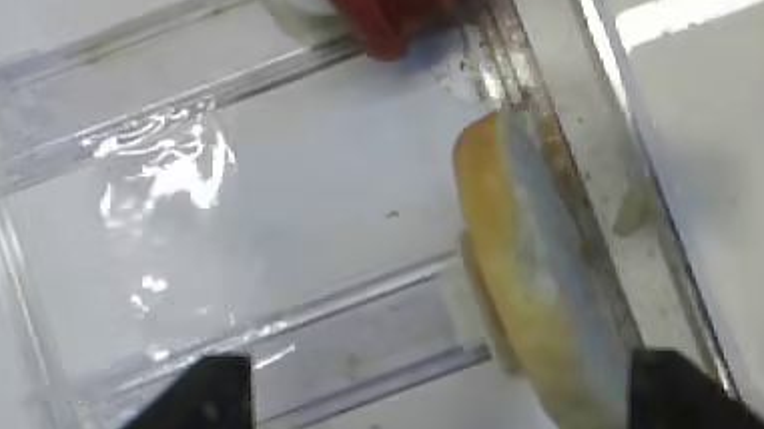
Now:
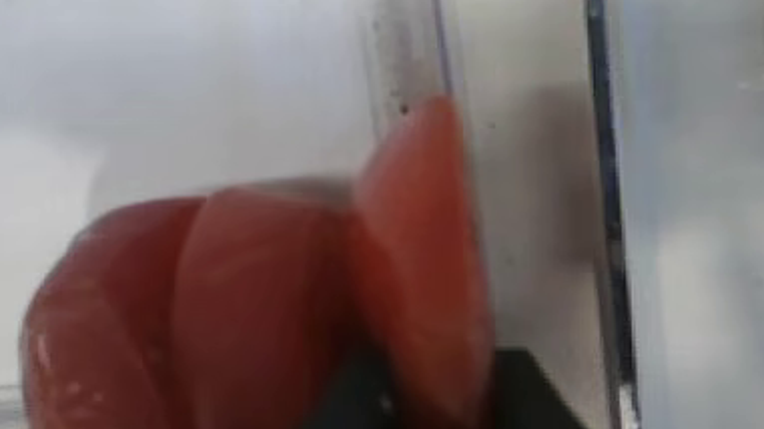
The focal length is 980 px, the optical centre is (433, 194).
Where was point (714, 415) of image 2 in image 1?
out of view
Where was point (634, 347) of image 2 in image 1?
out of view
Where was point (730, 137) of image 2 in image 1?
out of view
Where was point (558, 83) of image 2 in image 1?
out of view
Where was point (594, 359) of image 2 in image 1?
out of view
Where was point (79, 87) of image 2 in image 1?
out of view
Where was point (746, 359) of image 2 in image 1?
out of view
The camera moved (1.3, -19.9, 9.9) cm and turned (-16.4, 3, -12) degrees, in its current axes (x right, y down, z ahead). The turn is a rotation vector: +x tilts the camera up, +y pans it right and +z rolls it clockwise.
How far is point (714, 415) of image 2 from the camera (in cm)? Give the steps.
Match in image 1: out of view, so can't triangulate
Estimated depth ≈ 16.9 cm
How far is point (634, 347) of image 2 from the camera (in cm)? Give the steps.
Match in image 1: out of view, so can't triangulate
Estimated depth ≈ 16.8 cm
